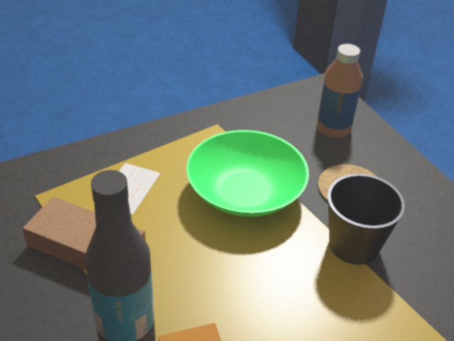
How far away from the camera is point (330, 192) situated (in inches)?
29.17

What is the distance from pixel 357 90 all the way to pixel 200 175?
25.7cm

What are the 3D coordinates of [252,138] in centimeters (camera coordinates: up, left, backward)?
(4.5, -3.6, -88.4)

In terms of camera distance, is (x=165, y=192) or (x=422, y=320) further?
(x=165, y=192)

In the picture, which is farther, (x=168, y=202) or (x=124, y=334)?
(x=168, y=202)

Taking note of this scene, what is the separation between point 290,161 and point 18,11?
6.488 ft

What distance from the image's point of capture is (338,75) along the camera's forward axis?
885 millimetres

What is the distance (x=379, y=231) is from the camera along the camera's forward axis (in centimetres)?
71.0

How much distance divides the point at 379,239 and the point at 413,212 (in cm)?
13.6

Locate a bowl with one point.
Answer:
(247,172)

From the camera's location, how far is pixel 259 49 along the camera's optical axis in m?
2.367

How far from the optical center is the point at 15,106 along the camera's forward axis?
2.048 m

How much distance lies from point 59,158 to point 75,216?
15.4 cm

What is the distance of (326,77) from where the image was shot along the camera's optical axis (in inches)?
35.44

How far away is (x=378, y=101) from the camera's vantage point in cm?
215.0

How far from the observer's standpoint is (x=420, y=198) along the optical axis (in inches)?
33.78

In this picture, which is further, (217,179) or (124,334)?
(217,179)

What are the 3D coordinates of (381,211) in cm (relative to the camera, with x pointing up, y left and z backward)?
(-5.0, -18.9, -77.4)
